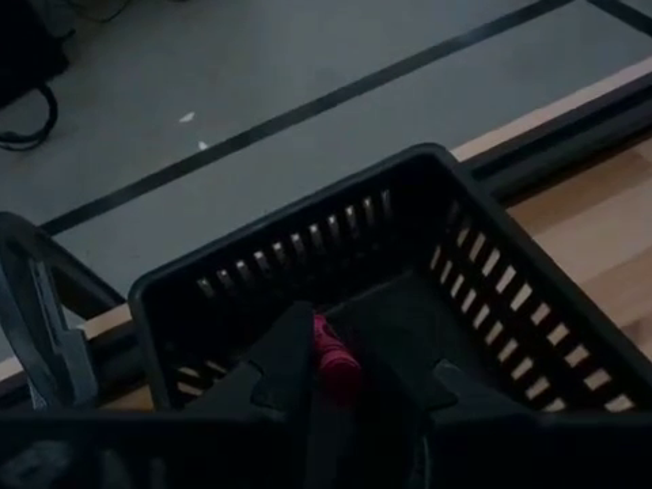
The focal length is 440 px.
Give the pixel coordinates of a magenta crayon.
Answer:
(334,359)

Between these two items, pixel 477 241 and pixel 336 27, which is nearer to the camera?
pixel 477 241

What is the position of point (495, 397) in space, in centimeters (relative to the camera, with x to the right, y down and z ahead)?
(2.4, 2.2, 6.3)

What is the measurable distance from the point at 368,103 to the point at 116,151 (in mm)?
900

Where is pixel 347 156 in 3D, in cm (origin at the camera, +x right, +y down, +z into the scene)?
(6.2, -26.8, 135.9)

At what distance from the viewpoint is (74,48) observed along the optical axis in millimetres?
1943

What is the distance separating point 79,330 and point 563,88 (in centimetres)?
155.8

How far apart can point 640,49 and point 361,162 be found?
944mm

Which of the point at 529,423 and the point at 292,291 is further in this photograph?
the point at 292,291

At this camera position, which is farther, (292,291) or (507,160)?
(507,160)

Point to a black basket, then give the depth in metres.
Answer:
(402, 245), 0.170 metres

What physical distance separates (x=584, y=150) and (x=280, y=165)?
1237 mm

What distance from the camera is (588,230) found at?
0.605 feet

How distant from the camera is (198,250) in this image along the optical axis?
0.137m

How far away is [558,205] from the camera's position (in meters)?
0.192

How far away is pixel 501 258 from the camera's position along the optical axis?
0.133 metres

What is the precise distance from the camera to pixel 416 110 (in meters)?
1.425

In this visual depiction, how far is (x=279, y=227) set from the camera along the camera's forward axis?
0.141 m

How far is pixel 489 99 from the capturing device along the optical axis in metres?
1.405
